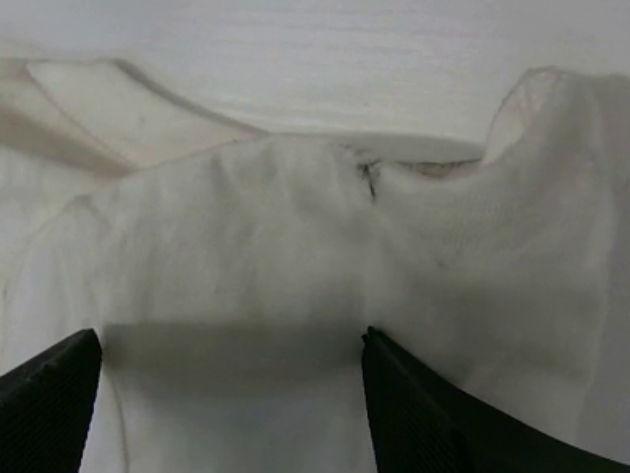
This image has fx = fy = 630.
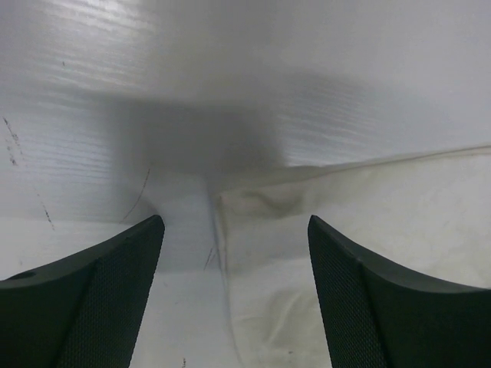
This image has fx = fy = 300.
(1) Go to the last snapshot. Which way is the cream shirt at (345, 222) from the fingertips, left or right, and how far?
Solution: 6.4 centimeters right
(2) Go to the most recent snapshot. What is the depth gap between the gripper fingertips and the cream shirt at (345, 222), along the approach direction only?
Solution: approx. 1.4 centimeters
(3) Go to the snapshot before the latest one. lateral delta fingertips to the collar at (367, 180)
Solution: 3.0 centimeters right
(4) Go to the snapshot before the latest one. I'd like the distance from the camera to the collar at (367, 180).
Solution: approx. 13.5 centimeters
